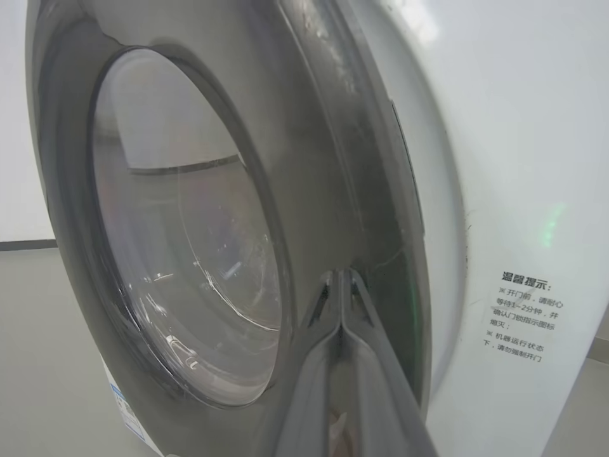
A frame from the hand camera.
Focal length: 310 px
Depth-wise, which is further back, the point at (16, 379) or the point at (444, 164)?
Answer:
The point at (16, 379)
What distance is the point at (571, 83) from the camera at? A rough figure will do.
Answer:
107 mm
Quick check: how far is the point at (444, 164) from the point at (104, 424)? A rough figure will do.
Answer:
795 mm
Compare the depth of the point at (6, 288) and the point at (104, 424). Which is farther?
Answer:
The point at (6, 288)
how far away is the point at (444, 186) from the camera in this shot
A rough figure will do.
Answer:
156 mm
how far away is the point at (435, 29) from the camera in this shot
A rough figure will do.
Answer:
130 mm
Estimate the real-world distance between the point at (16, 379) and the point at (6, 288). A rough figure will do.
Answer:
532 mm
